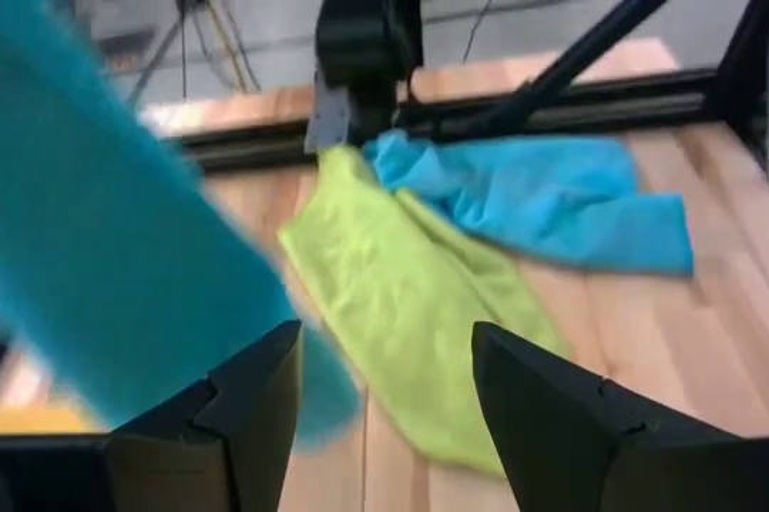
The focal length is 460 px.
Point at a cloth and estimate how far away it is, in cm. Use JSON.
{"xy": [539, 194], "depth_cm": 42.5}
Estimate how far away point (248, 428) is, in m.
0.07
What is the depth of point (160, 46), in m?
3.00
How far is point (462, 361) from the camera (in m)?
0.35
